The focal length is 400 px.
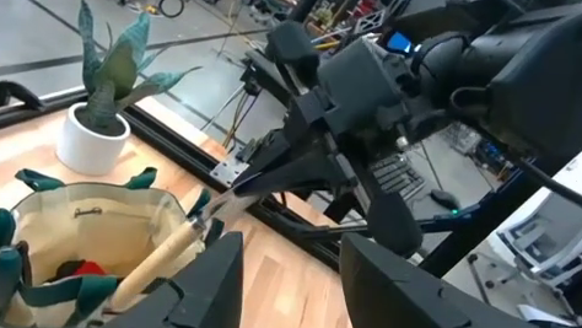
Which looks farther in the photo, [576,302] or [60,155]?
[576,302]

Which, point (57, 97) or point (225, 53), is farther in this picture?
point (225, 53)

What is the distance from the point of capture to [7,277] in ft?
0.879

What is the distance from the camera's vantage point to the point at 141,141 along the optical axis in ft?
2.428

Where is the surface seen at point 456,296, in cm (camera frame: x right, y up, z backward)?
(2.9, -2.3, -7.1)

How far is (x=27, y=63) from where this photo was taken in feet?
7.115

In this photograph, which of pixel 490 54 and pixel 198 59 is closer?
pixel 490 54

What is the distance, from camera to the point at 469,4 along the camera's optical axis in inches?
10.77

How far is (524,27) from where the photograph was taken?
24.5cm

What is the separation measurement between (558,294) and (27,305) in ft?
14.500

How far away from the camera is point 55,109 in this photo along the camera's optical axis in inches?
25.59

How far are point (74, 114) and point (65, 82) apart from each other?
6.540 feet

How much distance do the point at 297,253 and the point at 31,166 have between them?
470mm

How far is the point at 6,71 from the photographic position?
1993 mm

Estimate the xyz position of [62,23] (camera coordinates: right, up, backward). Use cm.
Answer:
(-166.6, 101.9, -278.0)

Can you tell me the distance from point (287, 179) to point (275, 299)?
38.4 centimetres

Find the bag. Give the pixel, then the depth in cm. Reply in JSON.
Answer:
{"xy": [82, 220], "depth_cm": 38.8}

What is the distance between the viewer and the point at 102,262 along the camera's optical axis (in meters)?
0.421
